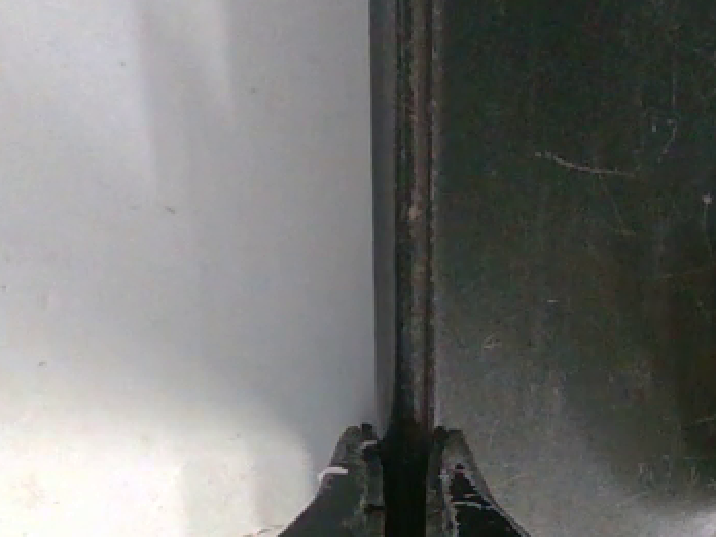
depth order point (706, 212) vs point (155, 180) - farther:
point (706, 212)
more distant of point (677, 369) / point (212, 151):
point (677, 369)
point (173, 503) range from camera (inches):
5.7
